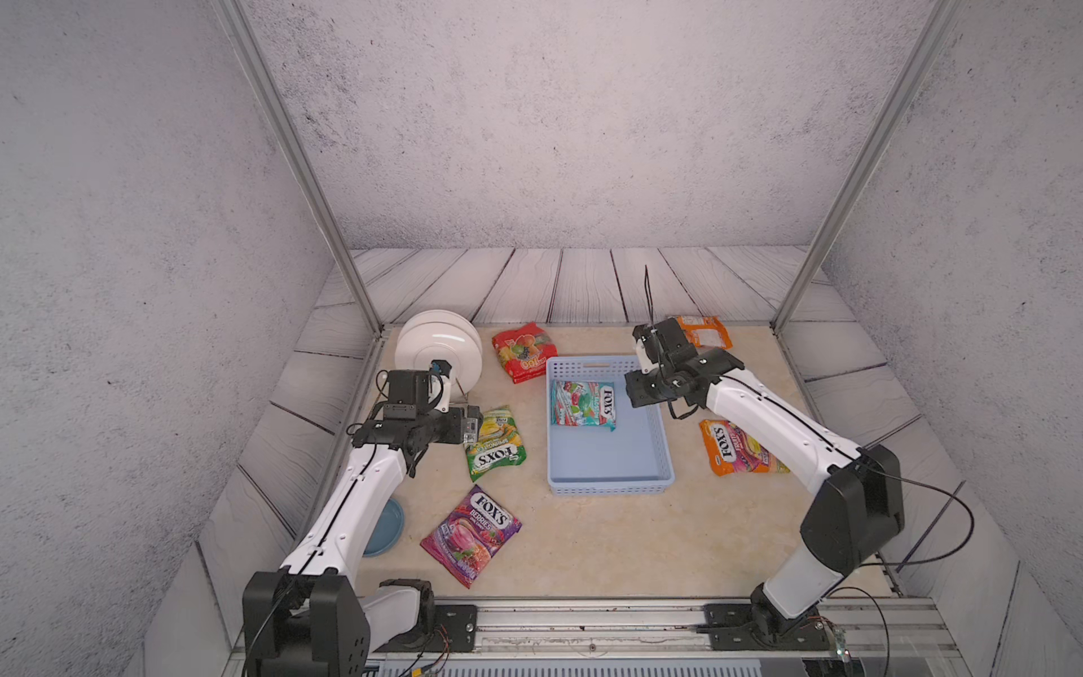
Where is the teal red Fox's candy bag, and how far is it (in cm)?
(580, 405), 103.3 cm
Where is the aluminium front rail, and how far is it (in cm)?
(569, 631), 75.8 cm
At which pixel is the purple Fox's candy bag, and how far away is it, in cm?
(462, 543), 82.4 cm
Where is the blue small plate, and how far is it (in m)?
(390, 521), 0.865 m
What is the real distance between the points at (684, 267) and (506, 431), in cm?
62.3
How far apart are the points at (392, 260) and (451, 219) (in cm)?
20.7
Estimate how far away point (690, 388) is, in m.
0.604
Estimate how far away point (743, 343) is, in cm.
120.6
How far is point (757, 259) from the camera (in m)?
1.106
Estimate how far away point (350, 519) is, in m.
0.468
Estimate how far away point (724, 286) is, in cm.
117.2
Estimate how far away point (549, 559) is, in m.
0.826
